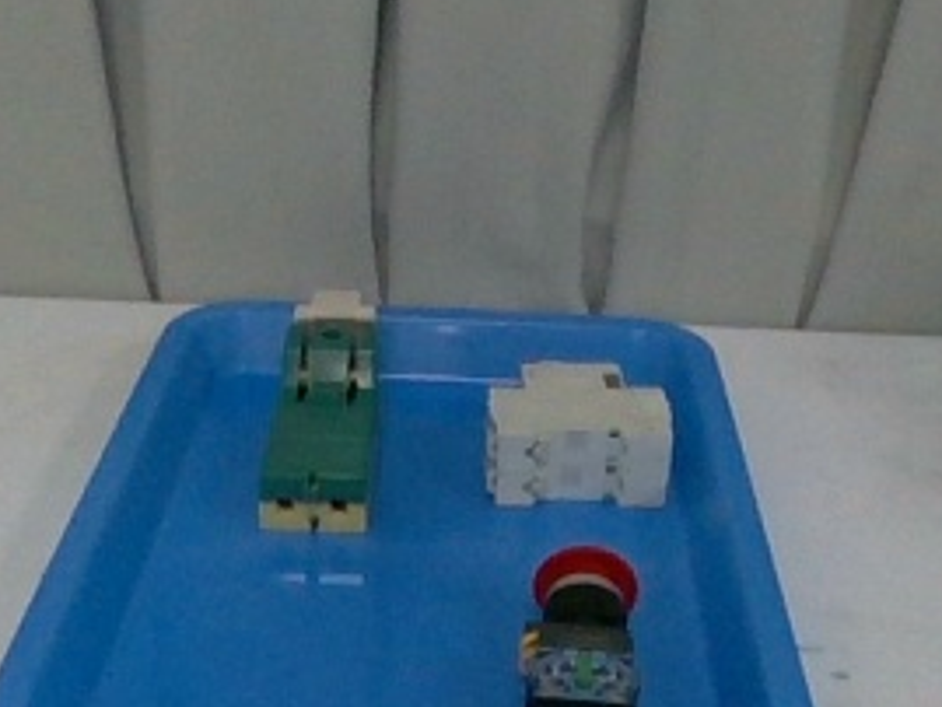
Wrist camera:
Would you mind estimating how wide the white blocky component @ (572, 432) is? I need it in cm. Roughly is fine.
8cm
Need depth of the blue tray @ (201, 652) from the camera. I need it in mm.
511mm
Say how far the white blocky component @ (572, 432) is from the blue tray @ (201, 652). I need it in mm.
178mm
